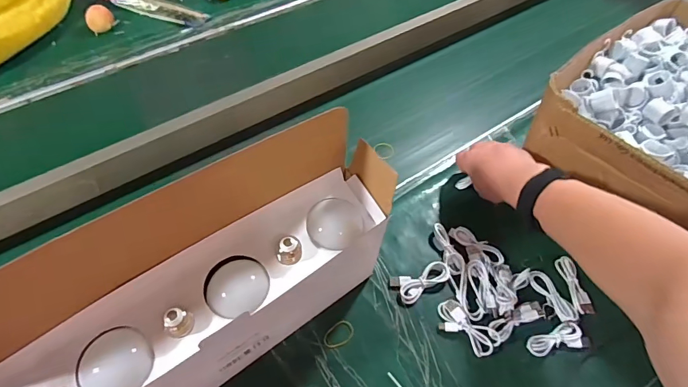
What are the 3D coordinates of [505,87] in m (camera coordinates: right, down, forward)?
(0.348, -0.227, 0.881)

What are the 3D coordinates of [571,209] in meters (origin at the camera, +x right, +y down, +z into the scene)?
(0.224, 0.016, 0.403)

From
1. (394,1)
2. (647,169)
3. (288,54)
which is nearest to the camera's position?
(647,169)

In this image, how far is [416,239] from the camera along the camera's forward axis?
56.1 cm

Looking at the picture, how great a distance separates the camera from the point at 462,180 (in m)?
0.614

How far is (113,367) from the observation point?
34.1 centimetres

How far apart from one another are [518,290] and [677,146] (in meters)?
0.297

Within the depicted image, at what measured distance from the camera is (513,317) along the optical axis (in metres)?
0.496

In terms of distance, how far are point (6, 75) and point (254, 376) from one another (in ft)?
2.377

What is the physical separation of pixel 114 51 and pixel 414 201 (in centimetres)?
65.1

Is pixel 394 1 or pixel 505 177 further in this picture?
pixel 394 1

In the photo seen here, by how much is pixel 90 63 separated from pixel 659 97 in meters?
0.945

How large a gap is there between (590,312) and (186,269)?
47.9 cm

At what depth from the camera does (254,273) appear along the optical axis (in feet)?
1.298

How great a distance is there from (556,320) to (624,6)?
0.933m

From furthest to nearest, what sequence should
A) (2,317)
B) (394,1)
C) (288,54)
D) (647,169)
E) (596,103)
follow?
1. (394,1)
2. (288,54)
3. (596,103)
4. (647,169)
5. (2,317)

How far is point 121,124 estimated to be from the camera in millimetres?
781

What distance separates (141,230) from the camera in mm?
476

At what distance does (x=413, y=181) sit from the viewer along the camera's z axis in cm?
62.0

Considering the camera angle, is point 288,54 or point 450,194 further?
point 288,54

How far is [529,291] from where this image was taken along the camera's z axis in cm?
52.9

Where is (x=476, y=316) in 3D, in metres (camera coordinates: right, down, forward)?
(0.161, 0.151, 0.500)

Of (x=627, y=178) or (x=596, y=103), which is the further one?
(x=596, y=103)
